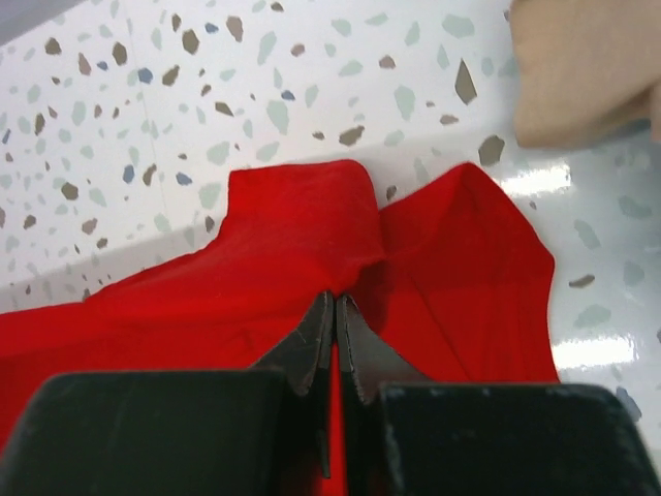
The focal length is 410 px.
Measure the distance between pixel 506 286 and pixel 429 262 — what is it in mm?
50

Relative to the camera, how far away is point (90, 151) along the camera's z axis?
0.35 meters

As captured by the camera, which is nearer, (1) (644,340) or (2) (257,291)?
(2) (257,291)

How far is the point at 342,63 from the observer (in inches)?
10.91

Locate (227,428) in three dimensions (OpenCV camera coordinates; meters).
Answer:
(-0.009, 0.013, 0.031)

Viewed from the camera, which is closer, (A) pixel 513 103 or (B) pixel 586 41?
(B) pixel 586 41

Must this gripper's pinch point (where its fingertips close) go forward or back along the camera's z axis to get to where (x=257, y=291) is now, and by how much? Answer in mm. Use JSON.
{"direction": "forward", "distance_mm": 41}

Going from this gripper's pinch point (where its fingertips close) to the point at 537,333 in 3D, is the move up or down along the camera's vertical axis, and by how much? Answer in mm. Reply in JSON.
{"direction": "down", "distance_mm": 31}

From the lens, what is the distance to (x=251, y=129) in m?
0.30

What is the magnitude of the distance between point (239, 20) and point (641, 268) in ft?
1.03

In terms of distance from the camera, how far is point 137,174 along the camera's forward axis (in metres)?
0.34

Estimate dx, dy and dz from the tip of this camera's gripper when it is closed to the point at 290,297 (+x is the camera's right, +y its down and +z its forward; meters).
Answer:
(-0.020, 0.001, 0.034)

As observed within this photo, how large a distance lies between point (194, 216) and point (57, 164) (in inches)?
6.21

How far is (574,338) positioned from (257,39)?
29.6 centimetres

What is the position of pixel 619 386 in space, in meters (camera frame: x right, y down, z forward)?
(0.168, 0.079, 0.241)

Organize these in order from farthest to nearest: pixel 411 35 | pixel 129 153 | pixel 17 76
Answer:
pixel 17 76
pixel 129 153
pixel 411 35

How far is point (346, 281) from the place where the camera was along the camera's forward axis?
17.6cm

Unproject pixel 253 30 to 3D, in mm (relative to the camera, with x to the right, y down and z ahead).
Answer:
(-63, -164, 296)

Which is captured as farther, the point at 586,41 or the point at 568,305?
the point at 568,305

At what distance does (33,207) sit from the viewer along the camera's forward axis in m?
0.38

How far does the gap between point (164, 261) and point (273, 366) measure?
290 millimetres

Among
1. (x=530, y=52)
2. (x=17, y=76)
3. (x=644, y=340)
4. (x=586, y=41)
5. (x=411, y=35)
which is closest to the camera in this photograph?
(x=586, y=41)

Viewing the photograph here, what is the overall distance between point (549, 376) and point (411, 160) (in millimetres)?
161

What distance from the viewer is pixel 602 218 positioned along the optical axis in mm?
236

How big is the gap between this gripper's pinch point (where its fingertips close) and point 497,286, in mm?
145

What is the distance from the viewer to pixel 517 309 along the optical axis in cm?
25.1

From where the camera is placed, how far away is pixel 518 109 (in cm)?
20.8
